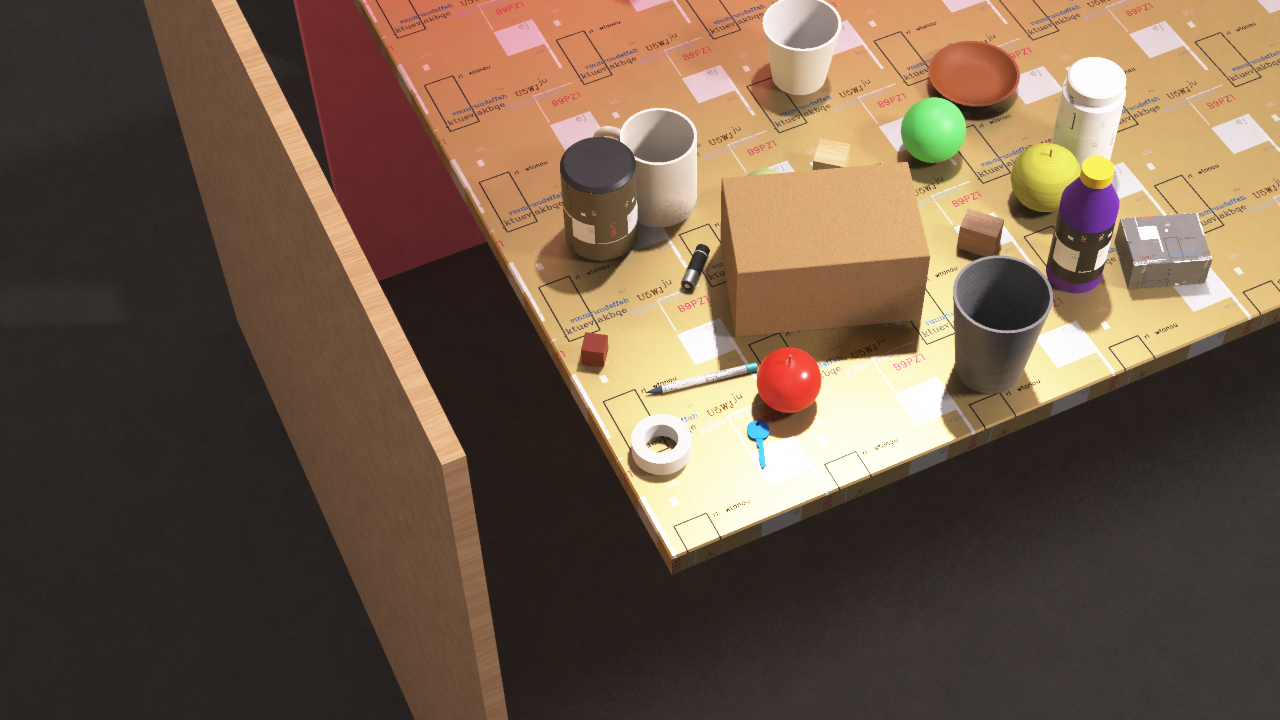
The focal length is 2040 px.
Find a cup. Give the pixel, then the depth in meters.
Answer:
[800, 43], 2.199 meters

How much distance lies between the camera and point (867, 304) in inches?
77.47

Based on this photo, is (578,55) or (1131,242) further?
(578,55)

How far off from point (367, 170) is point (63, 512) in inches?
25.57

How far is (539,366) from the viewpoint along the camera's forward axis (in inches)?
119.40

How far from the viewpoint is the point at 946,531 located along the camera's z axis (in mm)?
2847

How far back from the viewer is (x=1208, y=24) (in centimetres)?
223.2

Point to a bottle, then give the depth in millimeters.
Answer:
[1084,228], 1935 millimeters

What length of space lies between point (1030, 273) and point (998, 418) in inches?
5.55

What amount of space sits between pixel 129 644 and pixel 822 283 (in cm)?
128.4

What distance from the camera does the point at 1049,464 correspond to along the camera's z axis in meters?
2.910

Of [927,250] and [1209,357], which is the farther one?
[1209,357]

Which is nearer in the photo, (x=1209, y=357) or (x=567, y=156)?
(x=567, y=156)

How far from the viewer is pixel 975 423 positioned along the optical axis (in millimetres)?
1922

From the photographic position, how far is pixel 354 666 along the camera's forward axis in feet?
8.989

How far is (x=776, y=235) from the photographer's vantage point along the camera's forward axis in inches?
76.22

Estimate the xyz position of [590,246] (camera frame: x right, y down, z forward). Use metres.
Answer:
(-0.049, -0.113, 2.029)

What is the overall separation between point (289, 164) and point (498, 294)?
135.7cm

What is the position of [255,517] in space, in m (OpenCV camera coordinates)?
(-0.543, 0.222, 2.885)
